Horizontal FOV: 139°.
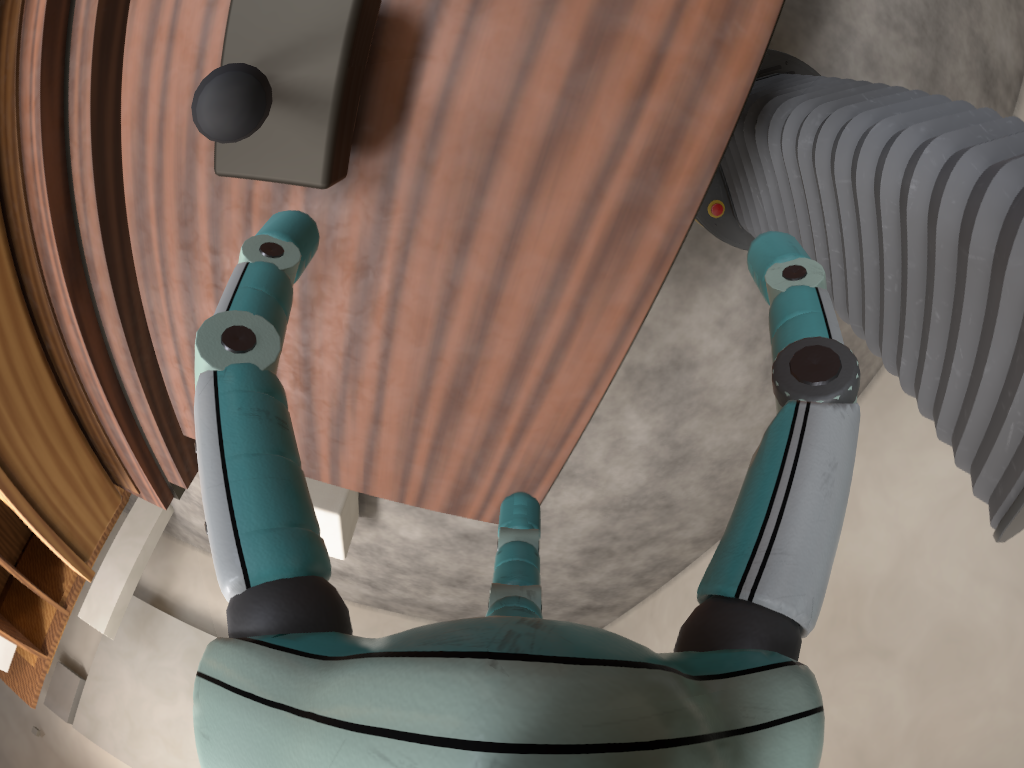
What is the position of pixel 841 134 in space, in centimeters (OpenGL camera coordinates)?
(41.4, 31.4, -34.8)

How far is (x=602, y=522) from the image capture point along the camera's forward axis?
7.263 feet

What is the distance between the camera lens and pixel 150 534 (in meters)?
2.326

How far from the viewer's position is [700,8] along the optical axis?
241 mm

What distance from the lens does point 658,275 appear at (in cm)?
42.1

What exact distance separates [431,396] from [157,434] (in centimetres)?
92.2

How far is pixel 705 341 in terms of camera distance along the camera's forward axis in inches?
56.69

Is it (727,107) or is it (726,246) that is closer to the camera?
(727,107)

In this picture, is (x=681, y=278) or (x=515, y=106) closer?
(x=515, y=106)

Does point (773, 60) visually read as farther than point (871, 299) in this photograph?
Yes

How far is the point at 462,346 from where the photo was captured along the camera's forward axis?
1.619 ft

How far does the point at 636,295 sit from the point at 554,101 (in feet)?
0.723

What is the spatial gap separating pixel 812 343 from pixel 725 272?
55.61 inches

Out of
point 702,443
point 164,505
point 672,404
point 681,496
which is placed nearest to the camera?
point 164,505

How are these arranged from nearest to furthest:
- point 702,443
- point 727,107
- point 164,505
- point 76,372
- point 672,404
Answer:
point 727,107, point 76,372, point 164,505, point 672,404, point 702,443

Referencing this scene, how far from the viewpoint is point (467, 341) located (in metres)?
0.489

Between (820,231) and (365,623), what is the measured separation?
4105 millimetres

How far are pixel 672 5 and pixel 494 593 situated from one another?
0.443 metres

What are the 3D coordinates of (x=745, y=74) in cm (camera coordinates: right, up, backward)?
(21.8, 28.8, -27.5)

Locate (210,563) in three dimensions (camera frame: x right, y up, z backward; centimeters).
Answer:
(-293.1, -174.5, -310.3)

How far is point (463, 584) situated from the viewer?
2.853 meters

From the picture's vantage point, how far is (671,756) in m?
0.020

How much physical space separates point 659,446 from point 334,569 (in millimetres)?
2631
